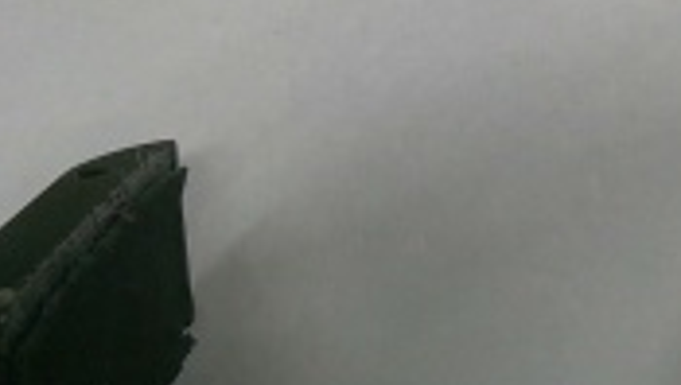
For this image, determine the depth of the surface at <161, 305>. Use inches. Number only.
3.6
nearer the camera? the surface at <157, 371> or the surface at <430, 68>
surface at <157, 371>
Tell me how far into the scene the surface at <558, 363> sits, measured from the camera. Use inches. Number only.
4.2
Depth reading at the surface at <535, 200>, in inches? Number only.
4.5
Estimate the true distance between the surface at <161, 305> and the surface at <535, 200>. Use inches. Number only.
2.0
